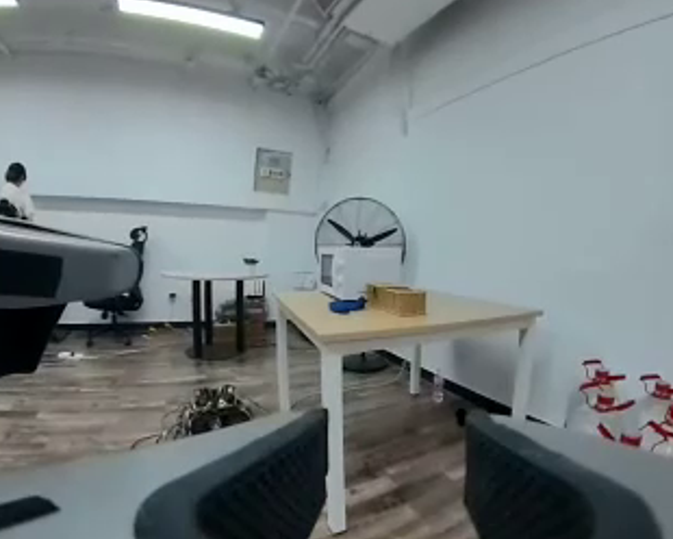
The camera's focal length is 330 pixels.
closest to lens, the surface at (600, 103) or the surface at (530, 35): the surface at (600, 103)
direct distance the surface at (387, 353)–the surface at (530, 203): 181 cm
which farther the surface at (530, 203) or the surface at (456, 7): the surface at (456, 7)
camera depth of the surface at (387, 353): 283 cm
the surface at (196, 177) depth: 347 cm
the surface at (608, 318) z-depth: 113 cm
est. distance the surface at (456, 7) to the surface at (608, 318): 241 cm
